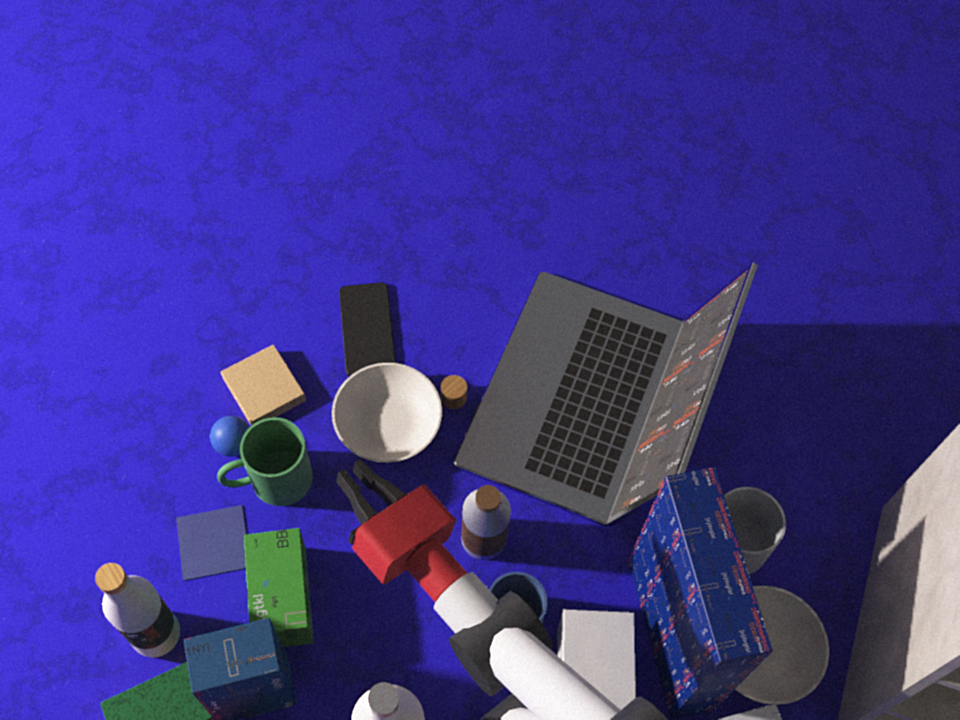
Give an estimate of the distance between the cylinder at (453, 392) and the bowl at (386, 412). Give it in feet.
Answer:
About 0.3 feet.
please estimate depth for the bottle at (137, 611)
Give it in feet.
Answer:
About 4.4 feet.
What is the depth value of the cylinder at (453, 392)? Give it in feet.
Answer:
About 5.3 feet.
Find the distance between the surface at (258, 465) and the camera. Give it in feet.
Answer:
About 5.2 feet.
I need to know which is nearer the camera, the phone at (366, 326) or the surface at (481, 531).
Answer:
The surface at (481, 531).
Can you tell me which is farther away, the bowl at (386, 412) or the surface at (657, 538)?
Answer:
The bowl at (386, 412).
